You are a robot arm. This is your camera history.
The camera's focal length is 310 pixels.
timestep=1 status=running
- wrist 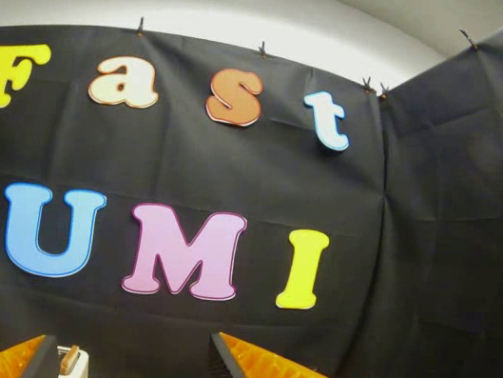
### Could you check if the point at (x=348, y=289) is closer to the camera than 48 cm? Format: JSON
{"estimate": false}

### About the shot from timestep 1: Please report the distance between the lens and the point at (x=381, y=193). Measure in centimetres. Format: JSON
{"estimate_cm": 125}

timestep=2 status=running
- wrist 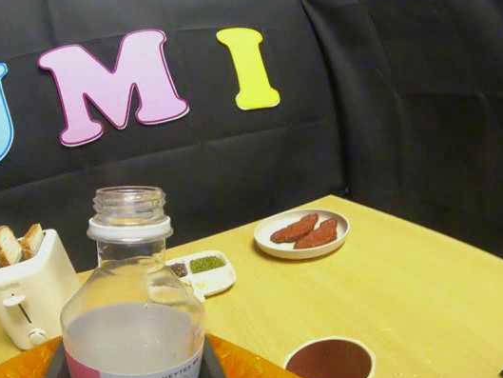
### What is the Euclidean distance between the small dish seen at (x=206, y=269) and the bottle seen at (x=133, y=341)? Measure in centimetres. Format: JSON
{"estimate_cm": 49}

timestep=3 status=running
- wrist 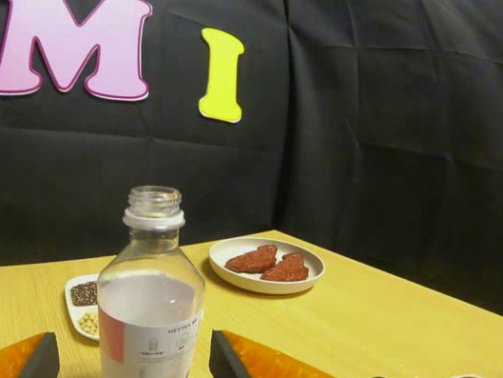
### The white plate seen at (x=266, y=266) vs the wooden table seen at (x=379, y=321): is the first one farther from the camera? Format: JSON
{"estimate": true}

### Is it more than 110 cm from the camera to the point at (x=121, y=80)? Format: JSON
{"estimate": false}

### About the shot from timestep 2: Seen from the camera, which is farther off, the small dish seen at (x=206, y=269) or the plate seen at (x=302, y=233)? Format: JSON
{"estimate": "plate"}

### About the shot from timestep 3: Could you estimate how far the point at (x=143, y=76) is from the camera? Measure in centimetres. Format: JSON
{"estimate_cm": 60}

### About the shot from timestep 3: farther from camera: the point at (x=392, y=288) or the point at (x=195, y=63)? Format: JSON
{"estimate": "point at (x=195, y=63)"}

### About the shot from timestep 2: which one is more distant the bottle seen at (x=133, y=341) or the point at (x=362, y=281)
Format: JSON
{"estimate": "point at (x=362, y=281)"}

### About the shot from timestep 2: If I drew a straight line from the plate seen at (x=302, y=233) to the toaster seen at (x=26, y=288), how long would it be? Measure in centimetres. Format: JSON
{"estimate_cm": 53}

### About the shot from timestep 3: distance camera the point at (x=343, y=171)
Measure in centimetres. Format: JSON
{"estimate_cm": 105}

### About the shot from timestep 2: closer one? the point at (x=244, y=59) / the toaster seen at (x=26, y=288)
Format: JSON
{"estimate": "toaster seen at (x=26, y=288)"}

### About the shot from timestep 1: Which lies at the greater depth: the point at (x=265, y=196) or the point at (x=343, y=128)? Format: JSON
{"estimate": "point at (x=343, y=128)"}

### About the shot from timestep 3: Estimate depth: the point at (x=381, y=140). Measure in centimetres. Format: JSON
{"estimate_cm": 98}

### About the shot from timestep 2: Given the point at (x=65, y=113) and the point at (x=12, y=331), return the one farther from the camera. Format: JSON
{"estimate": "point at (x=65, y=113)"}

